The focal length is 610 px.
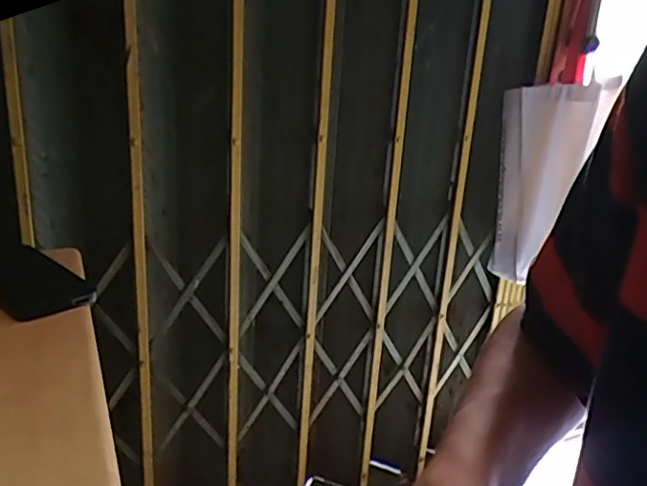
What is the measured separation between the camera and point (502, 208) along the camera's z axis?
1.20 meters

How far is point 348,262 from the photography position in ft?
3.87

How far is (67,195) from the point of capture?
99.3 centimetres

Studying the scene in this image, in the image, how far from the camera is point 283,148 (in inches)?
45.72

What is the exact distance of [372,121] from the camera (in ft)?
3.59

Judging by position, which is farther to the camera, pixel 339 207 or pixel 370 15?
pixel 339 207

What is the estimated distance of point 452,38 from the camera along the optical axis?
1.07 meters

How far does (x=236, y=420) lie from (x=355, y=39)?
74.3 centimetres

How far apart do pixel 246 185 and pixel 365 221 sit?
0.24 metres

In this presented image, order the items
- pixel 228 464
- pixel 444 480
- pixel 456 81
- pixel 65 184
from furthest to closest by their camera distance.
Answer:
1. pixel 228 464
2. pixel 456 81
3. pixel 65 184
4. pixel 444 480

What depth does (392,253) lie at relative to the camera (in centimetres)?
120.4

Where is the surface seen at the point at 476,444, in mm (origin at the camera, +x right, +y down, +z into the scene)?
(73, 97, 290)

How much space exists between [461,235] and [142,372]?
68.1cm

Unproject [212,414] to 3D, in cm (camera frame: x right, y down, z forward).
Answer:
(-21.0, 32.6, 114.9)

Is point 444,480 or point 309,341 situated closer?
point 444,480

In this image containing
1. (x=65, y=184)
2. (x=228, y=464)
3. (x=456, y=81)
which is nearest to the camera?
(x=65, y=184)

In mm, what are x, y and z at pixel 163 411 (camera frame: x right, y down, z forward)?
(-289, 305, 1092)

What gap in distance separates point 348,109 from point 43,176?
20.27 inches

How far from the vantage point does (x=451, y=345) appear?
4.486 ft

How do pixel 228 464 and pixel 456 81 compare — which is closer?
pixel 456 81

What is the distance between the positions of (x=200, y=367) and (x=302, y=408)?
0.26 meters

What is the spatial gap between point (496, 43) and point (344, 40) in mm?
298

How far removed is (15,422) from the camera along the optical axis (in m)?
0.39
